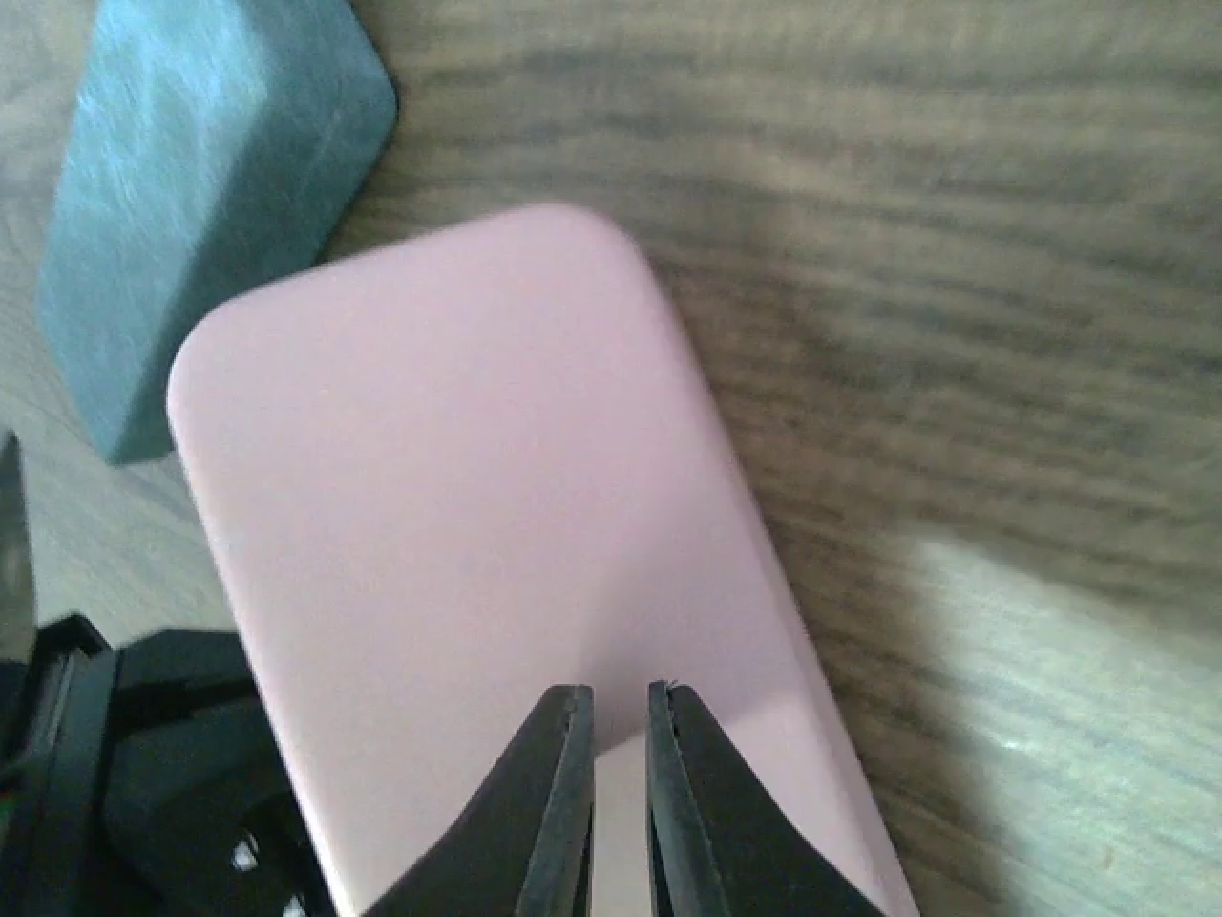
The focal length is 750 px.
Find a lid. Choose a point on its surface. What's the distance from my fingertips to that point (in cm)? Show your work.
Where the fingertips would meet: at (619, 727), depth ≈ 9.5 cm
Lid: at (459, 497), depth ≈ 10.4 cm
Ahead = object depth − fingertip depth = 10.4 − 9.5 = 0.9 cm
Right of the fingertips ≈ -2.2 cm
Down from the fingertips ≈ -2.9 cm
Total distance = √(ahead² + right² + down²) = √(0.9² + (-2.2)² + (-2.9)²) = 3.7 cm
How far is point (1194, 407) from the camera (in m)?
0.09
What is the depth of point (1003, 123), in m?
0.10
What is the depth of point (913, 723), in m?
0.12
